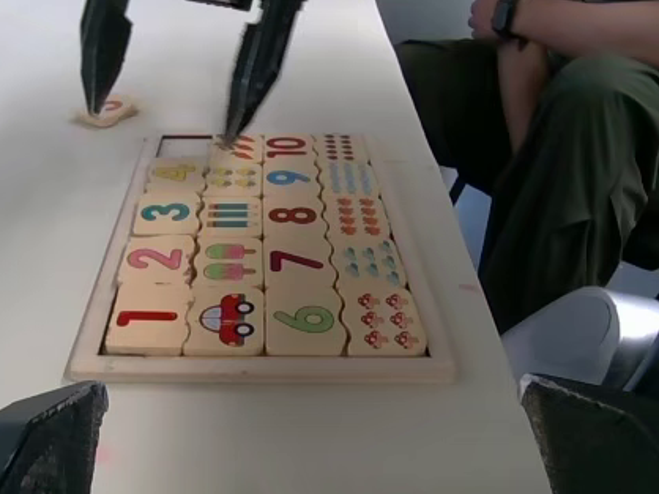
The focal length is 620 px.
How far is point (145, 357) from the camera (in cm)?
22.1
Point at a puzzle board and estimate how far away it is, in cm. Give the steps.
Pixel: (262, 264)
Edge pixels: (104, 258), (420, 258)
Size in the image = 420 - 104 = 316 px
Actual size ≈ 13.5 cm
Distance from the camera = focal length × actual size / size in the image = 620 × 13.5 / 316 = 26.5 cm
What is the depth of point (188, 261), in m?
0.26
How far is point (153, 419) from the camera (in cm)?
20.0
